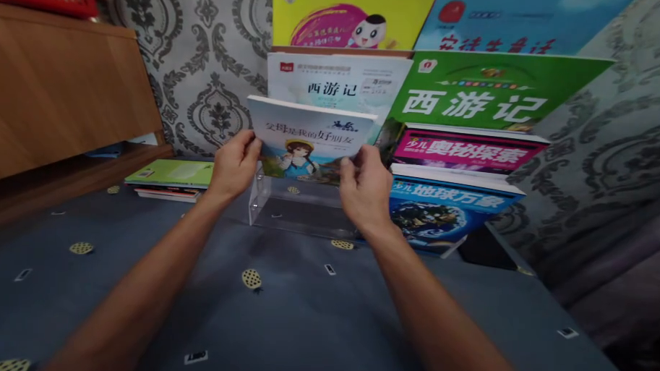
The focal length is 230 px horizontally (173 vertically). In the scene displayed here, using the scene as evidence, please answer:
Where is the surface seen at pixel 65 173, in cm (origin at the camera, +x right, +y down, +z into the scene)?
(-66.3, -3.9, 44.7)

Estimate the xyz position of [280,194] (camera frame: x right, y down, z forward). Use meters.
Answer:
(-0.121, 0.030, 0.541)

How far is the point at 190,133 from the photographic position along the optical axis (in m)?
0.671

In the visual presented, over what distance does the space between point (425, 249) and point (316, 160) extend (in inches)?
11.61

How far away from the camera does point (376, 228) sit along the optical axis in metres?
0.261

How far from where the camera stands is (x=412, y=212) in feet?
1.241

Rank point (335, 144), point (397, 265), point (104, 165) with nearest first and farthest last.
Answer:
point (397, 265)
point (335, 144)
point (104, 165)

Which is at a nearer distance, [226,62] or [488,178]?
[488,178]

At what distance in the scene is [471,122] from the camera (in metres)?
0.345

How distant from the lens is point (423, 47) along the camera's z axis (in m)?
0.307

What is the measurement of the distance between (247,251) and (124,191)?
0.390 m

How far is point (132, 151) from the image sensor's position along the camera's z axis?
1.999ft

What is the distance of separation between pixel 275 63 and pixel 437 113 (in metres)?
0.226

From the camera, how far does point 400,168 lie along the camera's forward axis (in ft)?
1.116

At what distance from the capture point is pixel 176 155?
732 mm

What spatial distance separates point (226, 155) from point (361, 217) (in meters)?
0.190

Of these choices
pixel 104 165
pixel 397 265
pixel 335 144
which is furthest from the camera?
pixel 104 165

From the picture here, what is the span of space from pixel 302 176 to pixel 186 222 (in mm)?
213

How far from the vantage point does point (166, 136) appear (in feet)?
2.230

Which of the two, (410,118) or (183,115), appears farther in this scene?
(183,115)

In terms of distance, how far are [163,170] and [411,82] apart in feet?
1.814

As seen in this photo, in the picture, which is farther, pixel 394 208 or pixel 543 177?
pixel 543 177

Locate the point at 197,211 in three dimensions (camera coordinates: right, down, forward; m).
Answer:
(-0.158, 0.042, 0.247)
